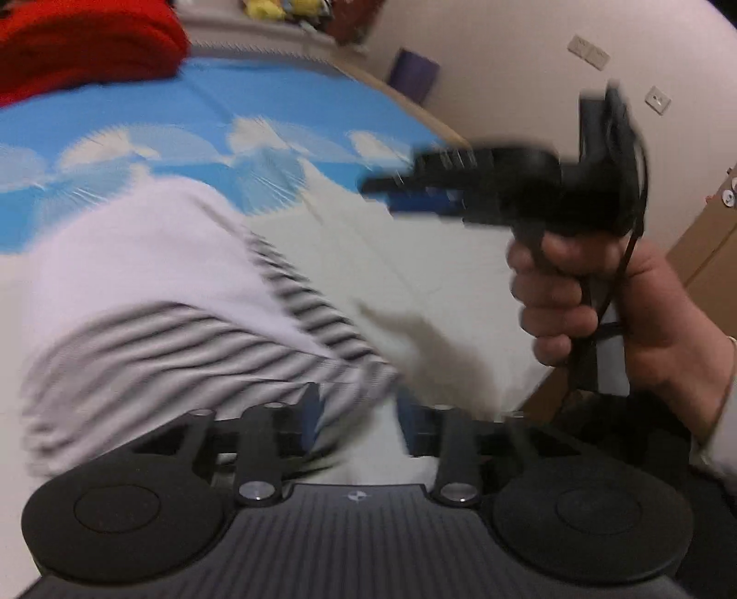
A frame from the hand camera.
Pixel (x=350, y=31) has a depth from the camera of 47.2 inches.
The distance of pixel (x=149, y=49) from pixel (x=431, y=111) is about 48.4 inches.
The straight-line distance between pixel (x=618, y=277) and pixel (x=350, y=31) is 64.3 inches.
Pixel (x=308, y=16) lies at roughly 44.3 inches from the camera.
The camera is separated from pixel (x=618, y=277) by 6.2 inches.
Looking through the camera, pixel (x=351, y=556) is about 1.7 inches away.
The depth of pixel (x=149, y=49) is 20.3 inches.
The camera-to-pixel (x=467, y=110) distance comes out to 49.2 inches.
